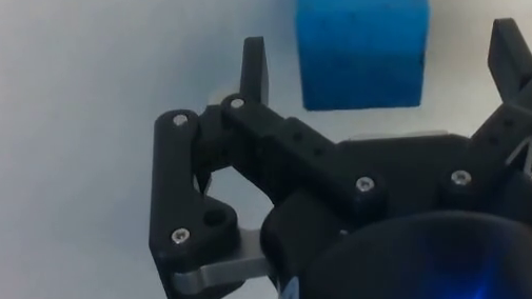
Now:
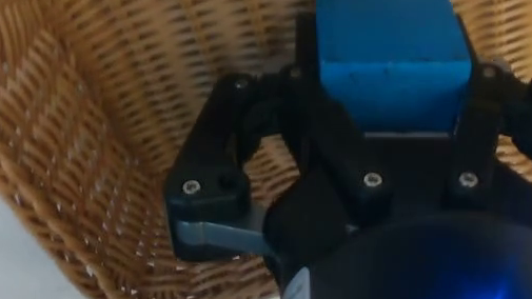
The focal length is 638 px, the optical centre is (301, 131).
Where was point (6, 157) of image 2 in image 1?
out of view
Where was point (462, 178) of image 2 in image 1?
moved
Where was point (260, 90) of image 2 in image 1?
moved
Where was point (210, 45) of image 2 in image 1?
out of view
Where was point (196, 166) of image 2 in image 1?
moved
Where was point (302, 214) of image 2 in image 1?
moved
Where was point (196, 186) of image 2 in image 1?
moved
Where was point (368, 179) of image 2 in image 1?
moved
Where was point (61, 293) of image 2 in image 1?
out of view
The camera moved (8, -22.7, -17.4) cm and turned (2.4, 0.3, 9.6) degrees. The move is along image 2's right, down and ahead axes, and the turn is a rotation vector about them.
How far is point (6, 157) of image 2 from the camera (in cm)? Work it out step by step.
Match in image 1: out of view, so can't triangulate
Depth by eye ~ 23.5 cm
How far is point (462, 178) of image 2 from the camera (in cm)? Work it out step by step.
Match in image 1: it moved, so can't triangulate
Depth by eye ~ 13.7 cm
